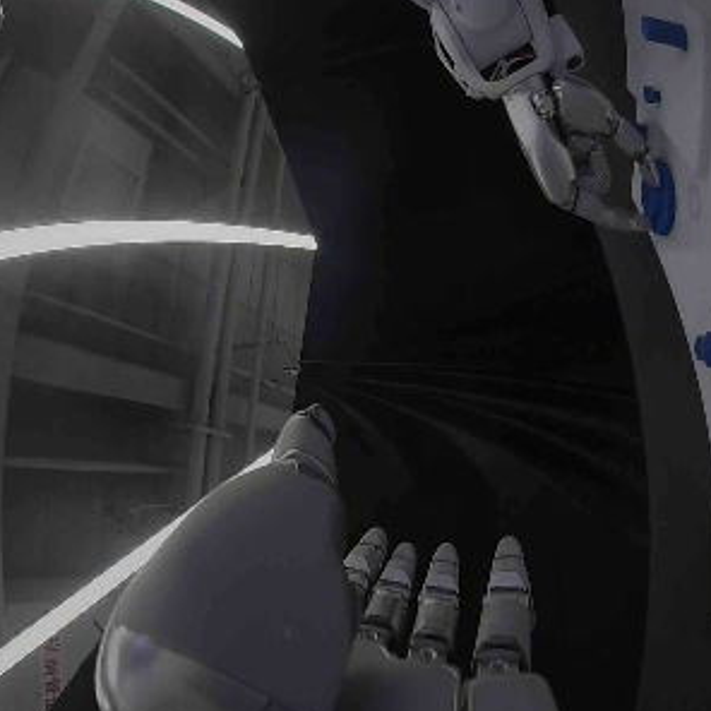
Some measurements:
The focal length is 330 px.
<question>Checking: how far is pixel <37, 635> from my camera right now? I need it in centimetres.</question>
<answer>73.7</answer>
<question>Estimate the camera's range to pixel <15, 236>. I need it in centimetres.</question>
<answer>83.5</answer>
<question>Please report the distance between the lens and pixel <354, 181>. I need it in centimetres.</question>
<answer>146.2</answer>
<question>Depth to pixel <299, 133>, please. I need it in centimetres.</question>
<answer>149.0</answer>
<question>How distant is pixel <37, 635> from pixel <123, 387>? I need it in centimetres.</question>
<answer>138.0</answer>
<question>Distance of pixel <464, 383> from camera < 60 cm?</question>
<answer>no</answer>
